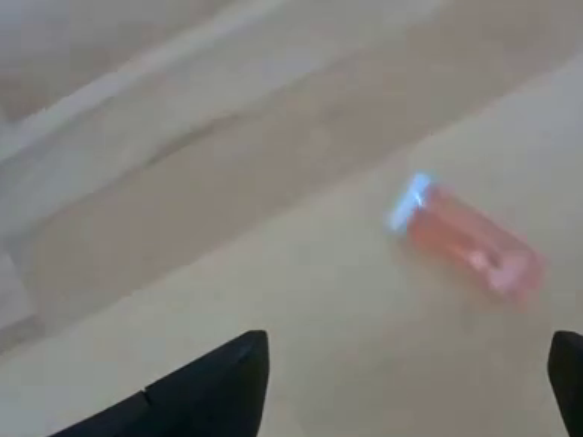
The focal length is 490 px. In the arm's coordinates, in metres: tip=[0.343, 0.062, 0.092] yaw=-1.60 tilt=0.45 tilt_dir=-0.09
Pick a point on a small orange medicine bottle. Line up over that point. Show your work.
Small orange medicine bottle: pixel (467, 249)
Going straight down, the gripper lands at: (380, 344)
Offset right in the image ≈ 0.038 m
Offset up in the image ≈ 0.041 m
Image right, in the arm's axes = (cos(yaw), sin(yaw)) = (cos(-1.60), sin(-1.60)) = (-0.029, -1.000)
Image up, in the arm's axes = (-sin(yaw), cos(yaw)) = (1.000, -0.029)
Move = offset right · image right + offset up · image up = 0.038 · (-0.029, -1.000) + 0.041 · (1.000, -0.029) = (0.040, -0.039) m
New position = tip + move = (0.343, 0.062) + (0.040, -0.039) = (0.383, 0.023) m
Distance to move = √(0.040² + (-0.039)²) = 0.056 m
Lined up before moving (within 0.02 m)? 0.056 ≥ 0.02, so no
